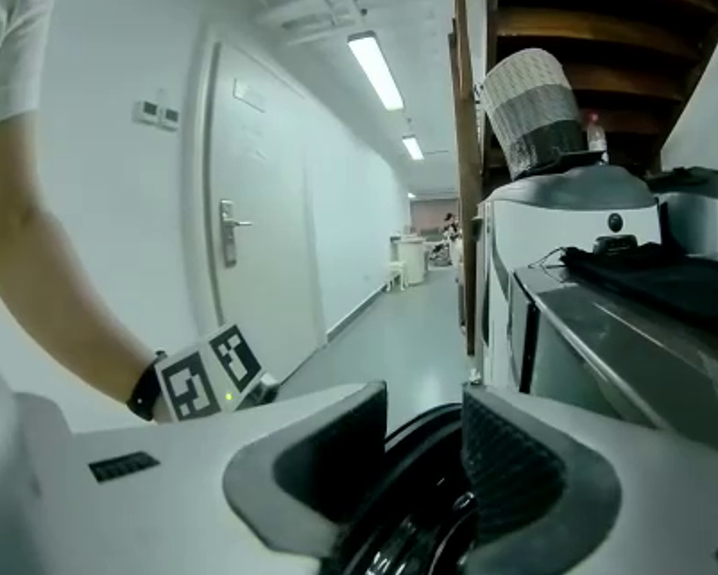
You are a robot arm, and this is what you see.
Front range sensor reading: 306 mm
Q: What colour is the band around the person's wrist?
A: The band around the wrist is black.
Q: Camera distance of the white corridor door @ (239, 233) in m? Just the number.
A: 1.46
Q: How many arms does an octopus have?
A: An octopus has eight arms.
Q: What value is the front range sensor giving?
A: 306 mm
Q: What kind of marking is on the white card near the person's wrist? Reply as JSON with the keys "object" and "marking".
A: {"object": "white card", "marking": "black-and-white square marker patterns"}
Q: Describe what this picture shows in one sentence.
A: A gripper's jaws are in the foreground of a pale indoor corridor, with a person's arm and a closed door on the left and equipment beneath wooden stairs or shelving on the right.
